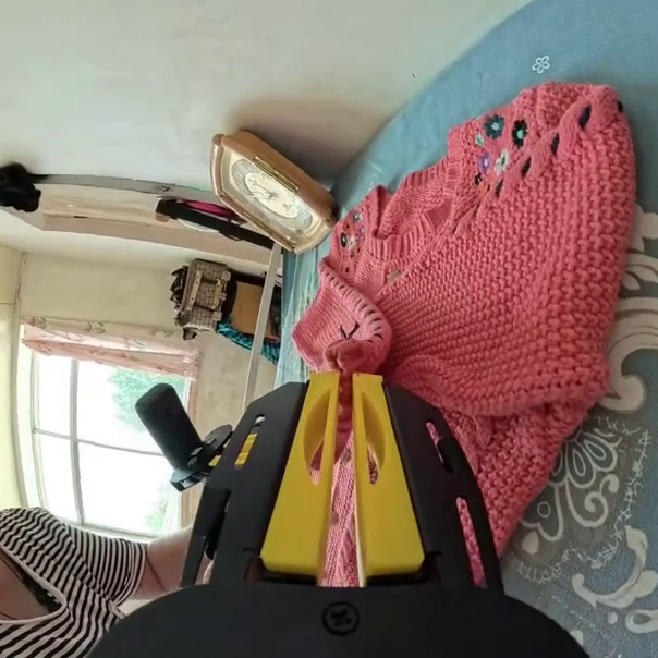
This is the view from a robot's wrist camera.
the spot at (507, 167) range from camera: 19.4 centimetres.
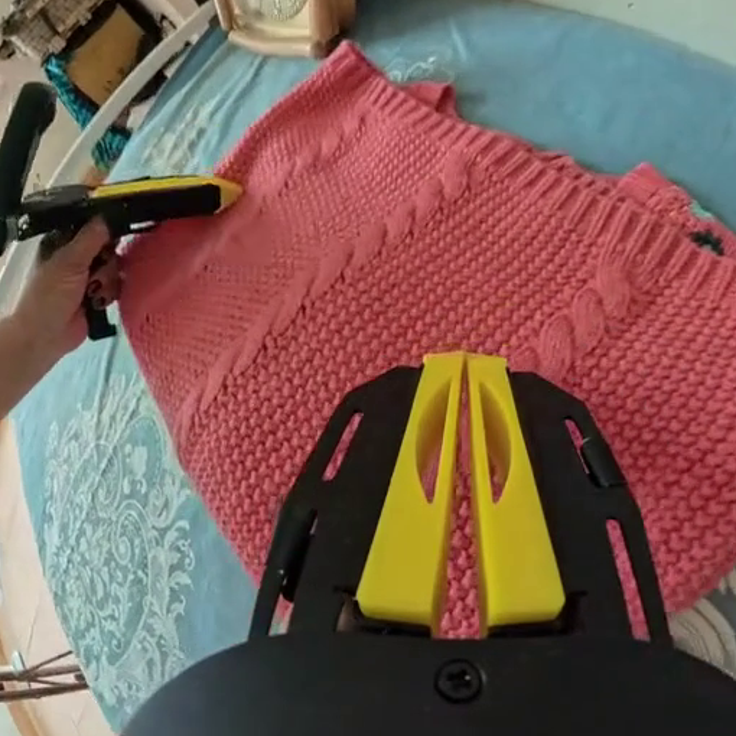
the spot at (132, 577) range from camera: 34.7 centimetres.
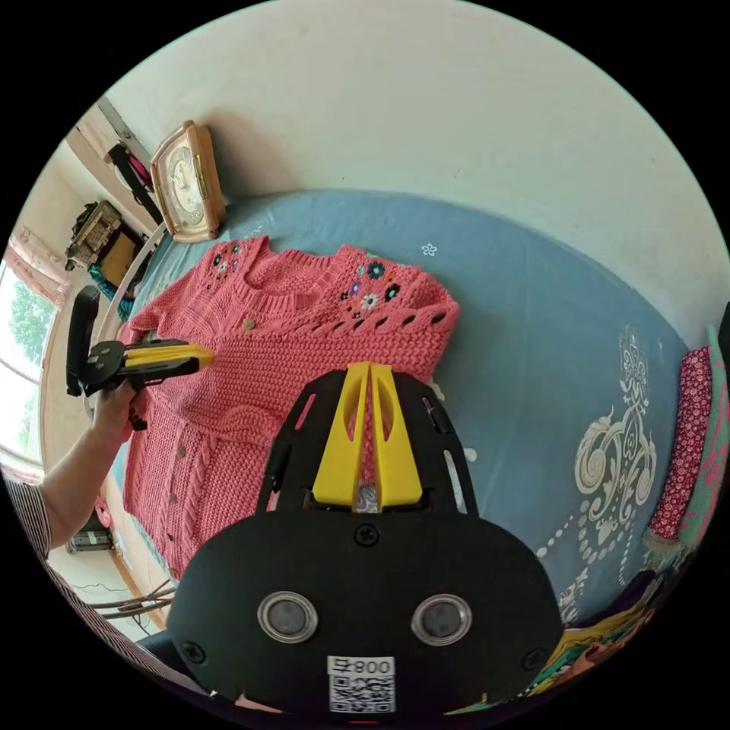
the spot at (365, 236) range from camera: 28.1 centimetres.
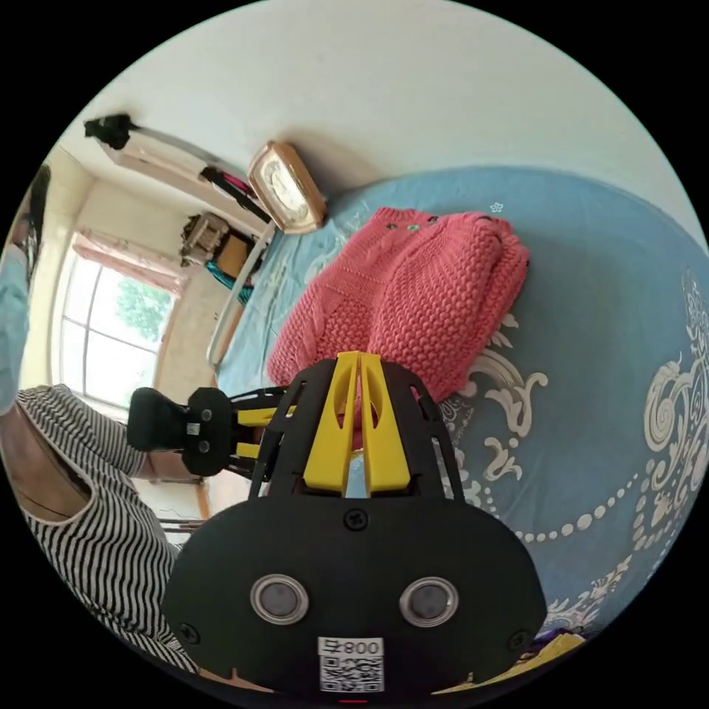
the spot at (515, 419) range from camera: 17.1 centimetres.
